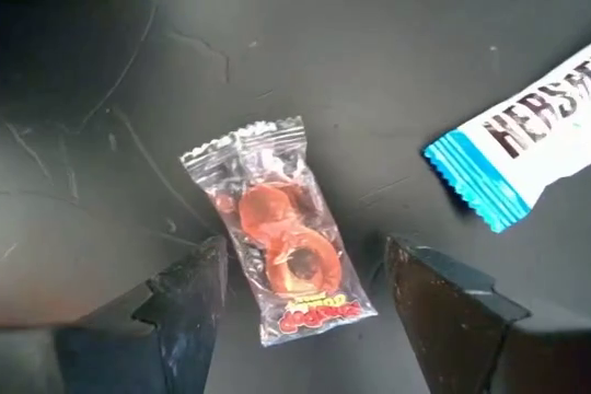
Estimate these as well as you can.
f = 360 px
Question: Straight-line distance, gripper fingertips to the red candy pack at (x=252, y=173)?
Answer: ~0.031 m

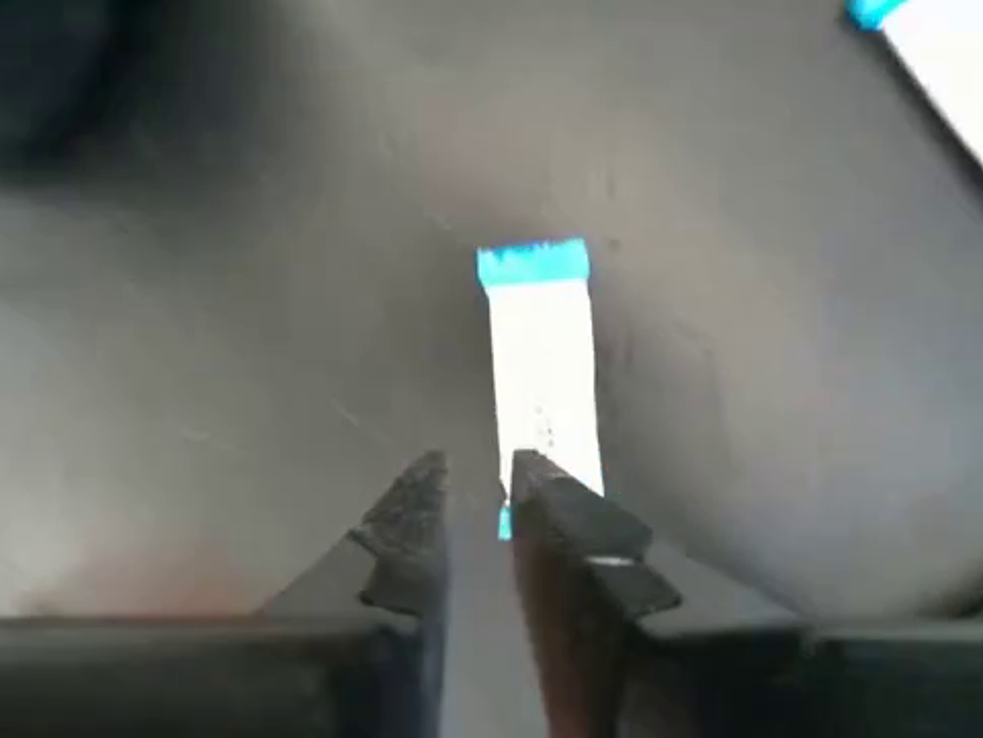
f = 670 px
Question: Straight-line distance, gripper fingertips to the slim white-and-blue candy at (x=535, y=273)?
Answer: ~0.108 m

